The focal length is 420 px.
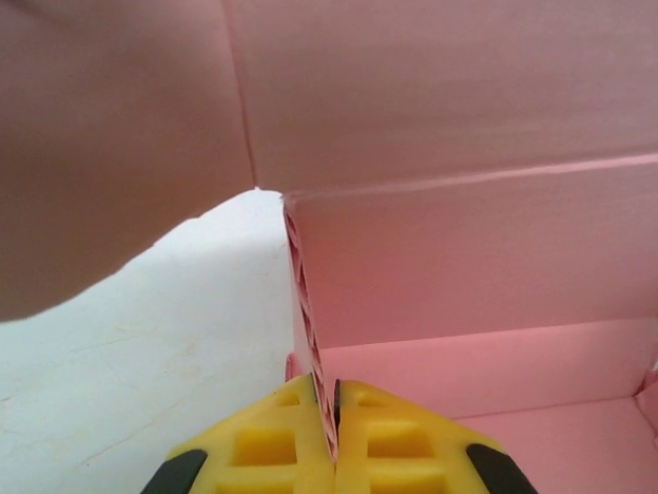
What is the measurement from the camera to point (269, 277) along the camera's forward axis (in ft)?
0.689

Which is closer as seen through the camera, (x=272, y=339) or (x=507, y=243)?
(x=507, y=243)

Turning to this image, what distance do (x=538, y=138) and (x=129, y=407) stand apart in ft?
0.552

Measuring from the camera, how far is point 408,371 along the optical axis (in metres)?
0.129

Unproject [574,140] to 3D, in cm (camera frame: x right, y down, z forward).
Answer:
(4.6, -2.0, 7.6)

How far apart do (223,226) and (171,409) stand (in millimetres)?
103

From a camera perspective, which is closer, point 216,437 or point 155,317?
point 216,437

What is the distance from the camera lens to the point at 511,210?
3.46 inches

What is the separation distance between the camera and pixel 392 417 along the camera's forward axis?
0.072m

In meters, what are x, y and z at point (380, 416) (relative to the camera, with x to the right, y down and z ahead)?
(0.009, 0.030, 0.073)

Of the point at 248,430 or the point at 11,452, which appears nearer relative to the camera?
the point at 248,430

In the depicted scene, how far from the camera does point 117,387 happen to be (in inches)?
6.59

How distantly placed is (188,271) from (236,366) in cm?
6.0

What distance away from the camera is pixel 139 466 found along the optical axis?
0.487 feet

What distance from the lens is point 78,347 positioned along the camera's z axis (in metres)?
0.178

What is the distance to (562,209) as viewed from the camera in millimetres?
89

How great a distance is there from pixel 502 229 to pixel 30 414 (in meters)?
0.181
